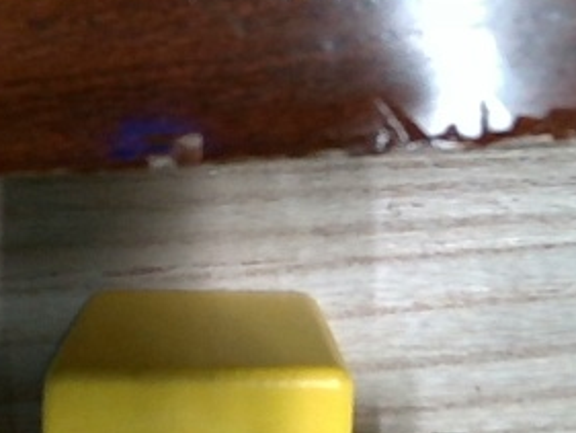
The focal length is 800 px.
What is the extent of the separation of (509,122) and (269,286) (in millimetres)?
97

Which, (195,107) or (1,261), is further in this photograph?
(1,261)

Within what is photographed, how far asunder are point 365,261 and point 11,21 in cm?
11.1

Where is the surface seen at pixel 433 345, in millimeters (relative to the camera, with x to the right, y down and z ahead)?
(33, 29, 181)

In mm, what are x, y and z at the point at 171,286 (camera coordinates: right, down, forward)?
(-25, 15, 172)

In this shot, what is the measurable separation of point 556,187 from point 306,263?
58mm

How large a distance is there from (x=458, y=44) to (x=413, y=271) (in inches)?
3.90

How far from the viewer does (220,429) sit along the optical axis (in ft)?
0.419

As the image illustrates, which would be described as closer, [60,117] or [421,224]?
[60,117]

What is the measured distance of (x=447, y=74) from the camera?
84 mm

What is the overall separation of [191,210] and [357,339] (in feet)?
0.154

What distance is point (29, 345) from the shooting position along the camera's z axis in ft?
0.561

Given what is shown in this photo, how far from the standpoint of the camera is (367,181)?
0.567 ft

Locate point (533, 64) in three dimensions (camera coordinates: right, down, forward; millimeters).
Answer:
(26, -16, 85)

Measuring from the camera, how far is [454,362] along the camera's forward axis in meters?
0.182

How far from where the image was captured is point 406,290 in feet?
0.584

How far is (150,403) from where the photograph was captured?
0.412 feet

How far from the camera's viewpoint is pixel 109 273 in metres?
0.170

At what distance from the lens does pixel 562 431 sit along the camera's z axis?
18.8 cm
